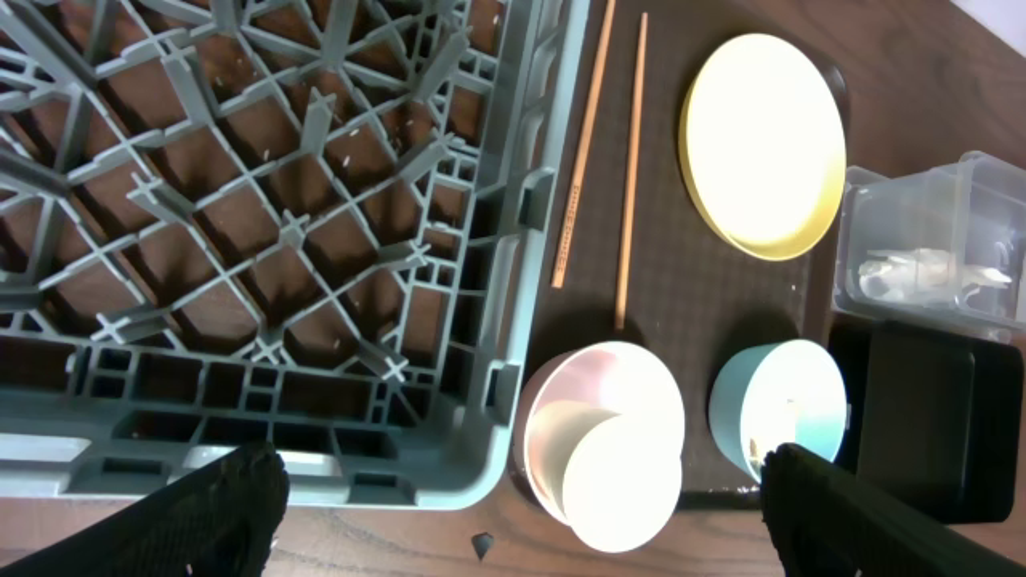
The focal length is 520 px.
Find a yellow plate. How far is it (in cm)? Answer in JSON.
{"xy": [760, 117], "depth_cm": 43.7}
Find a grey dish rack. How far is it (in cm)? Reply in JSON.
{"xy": [130, 403], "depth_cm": 25.4}
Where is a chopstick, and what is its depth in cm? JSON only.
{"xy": [643, 34], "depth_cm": 39.1}
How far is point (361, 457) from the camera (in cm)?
25.8
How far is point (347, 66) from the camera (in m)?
0.295
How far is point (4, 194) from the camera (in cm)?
23.7
